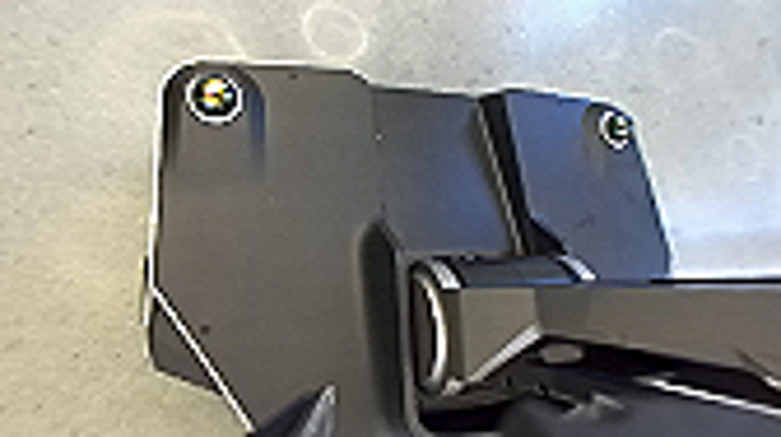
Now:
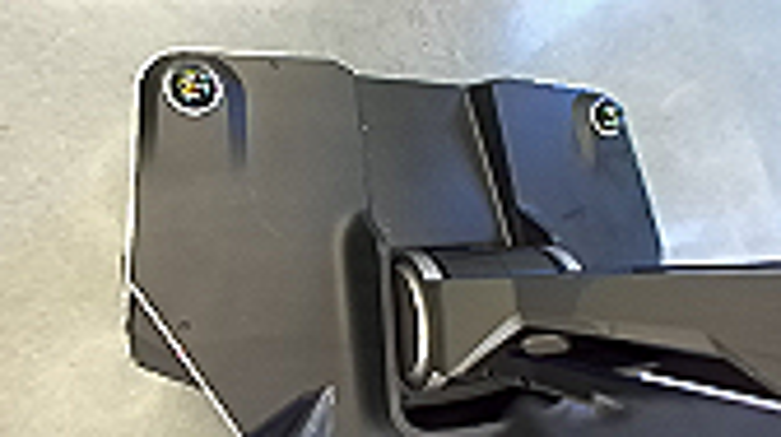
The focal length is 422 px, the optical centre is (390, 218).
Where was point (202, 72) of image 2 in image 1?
[223, 81]
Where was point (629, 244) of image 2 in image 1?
[639, 253]
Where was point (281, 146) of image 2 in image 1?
[299, 154]
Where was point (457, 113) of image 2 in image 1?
[470, 123]
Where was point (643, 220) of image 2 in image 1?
[653, 230]
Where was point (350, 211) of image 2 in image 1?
[367, 220]
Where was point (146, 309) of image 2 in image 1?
[169, 314]
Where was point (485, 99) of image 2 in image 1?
[497, 109]
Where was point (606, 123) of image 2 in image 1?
[615, 133]
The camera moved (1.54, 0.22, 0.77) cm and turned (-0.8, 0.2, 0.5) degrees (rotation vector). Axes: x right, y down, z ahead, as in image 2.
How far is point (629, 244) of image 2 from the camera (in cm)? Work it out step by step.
In image 1: (639, 253)
Lens distortion: small
Corrected for the turn = (639, 253) rotated by (0.8, -0.2, -0.5) degrees = (637, 245)
Disparity in x = 637 − 629 = 8 px, too small to triangulate
Estimated depth ≈ 57.5 cm
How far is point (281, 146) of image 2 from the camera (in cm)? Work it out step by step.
In image 1: (299, 154)
Lens distortion: small
Corrected for the turn = (299, 154) rotated by (0.8, -0.2, -0.5) degrees = (297, 149)
Disparity in x = 297 − 281 = 16 px
Pixels from centre = 297 − 390 = -93 px
Depth = (focal length × move right − pixels from centre × move ahead) ÷ disparity = (422 × 1.54 − (-93) × 0.77) ÷ 16 = (649.88 − (-71.61)) ÷ 16 = 721.49 ÷ 16 = 45.1 cm
